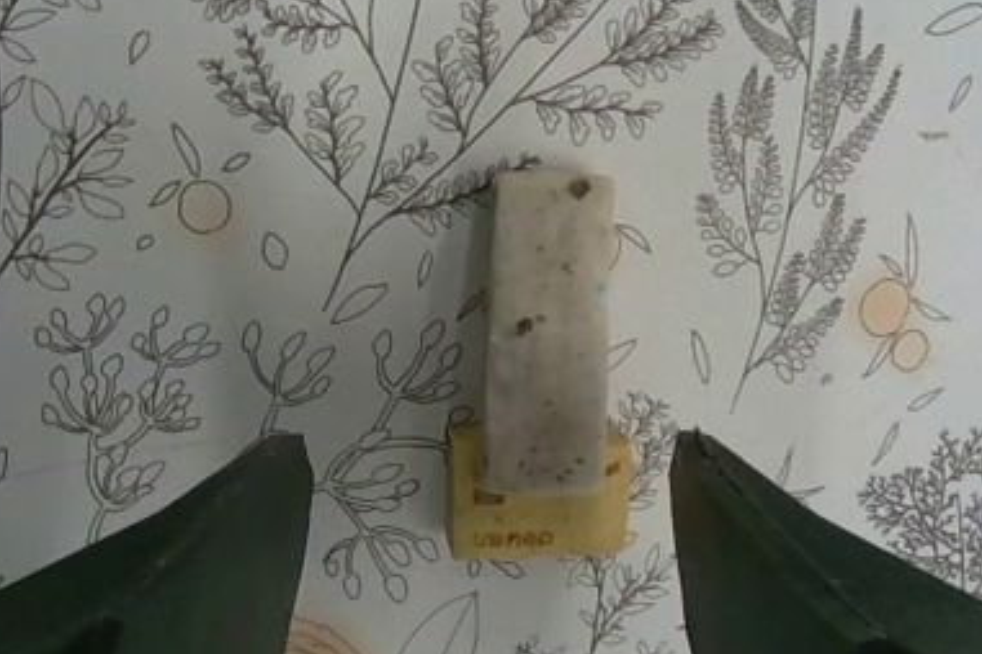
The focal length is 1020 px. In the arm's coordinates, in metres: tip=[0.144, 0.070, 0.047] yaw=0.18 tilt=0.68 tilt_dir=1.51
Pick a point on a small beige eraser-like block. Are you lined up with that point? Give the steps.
Small beige eraser-like block: pixel (555, 214)
Going straight down, the gripper lands at: (448, 381)
Gap right in the picture ≈ 0.017 m
Gap up in the picture ≈ 0.032 m
Picture right, in the arm's axes = (cos(yaw), sin(yaw)) = (cos(0.18), sin(0.18)) = (0.984, 0.179)
Picture up, in the arm's axes = (-sin(yaw), cos(yaw)) = (-0.179, 0.984)
Move = gap right · picture right + gap up · picture up = 0.017 · (0.984, 0.179) + 0.032 · (-0.179, 0.984) = (0.011, 0.035) m
New position = tip + move = (0.144, 0.070) + (0.011, 0.035) = (0.155, 0.105) m
Length of the move = √(0.011² + 0.035²) = 0.037 m
Lined up (within 0.02 m)? 0.037 ≥ 0.02, so no
